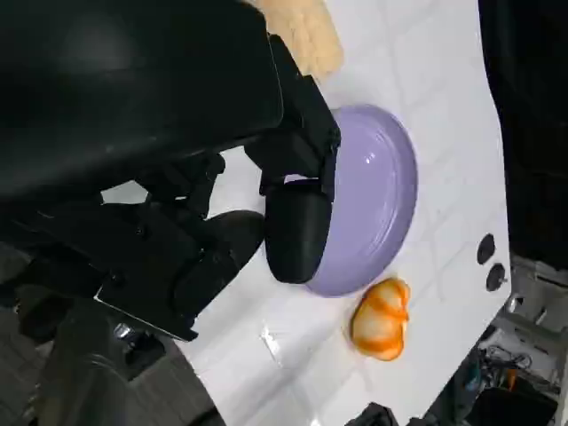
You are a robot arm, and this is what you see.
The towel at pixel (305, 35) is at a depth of 24.3 cm.
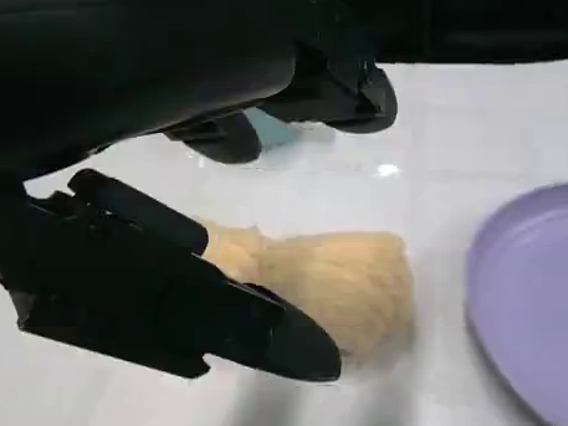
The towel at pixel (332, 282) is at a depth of 25.6 cm.
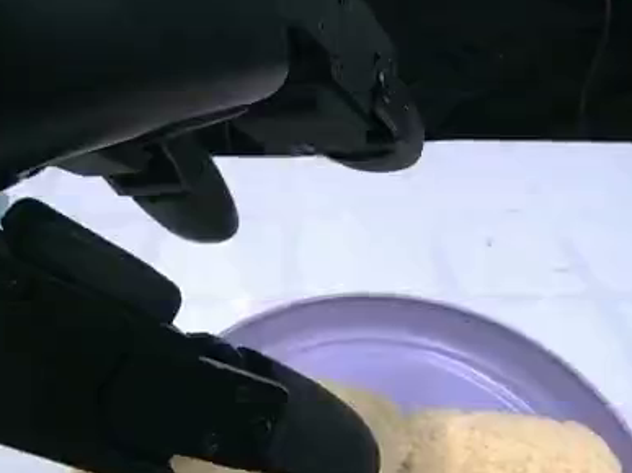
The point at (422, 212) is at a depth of 44.3 cm.
